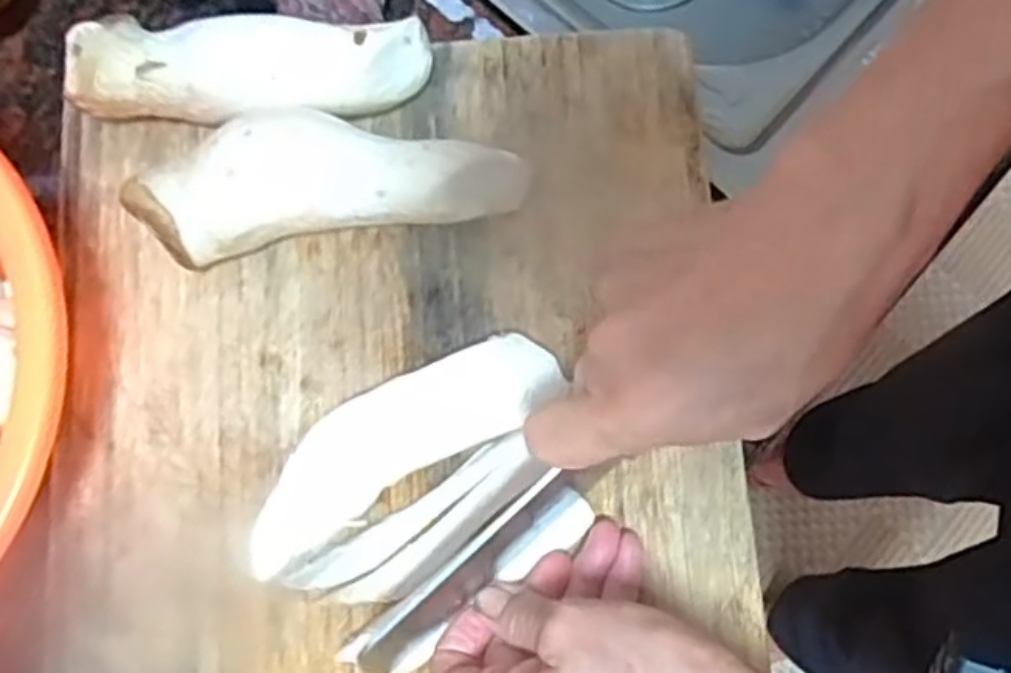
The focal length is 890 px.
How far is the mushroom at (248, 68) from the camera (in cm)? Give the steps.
Endpoints: (64, 75), (433, 61)
Physical span ≈ 15.5 cm
Span in pixels = √((433 − 64)² + (75 − 61)²) = 369 px
Depth = focal length × physical span / span in pixels = 890 × 15.5 / 369 = 37.4 cm
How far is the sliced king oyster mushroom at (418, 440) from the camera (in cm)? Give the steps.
Endpoints: (249, 549), (554, 356)
Physical span ≈ 14.8 cm
Span in pixels = √((554 − 249)² + (549 − 356)²) = 361 px
Depth = focal length × physical span / span in pixels = 890 × 14.8 / 361 = 36.5 cm
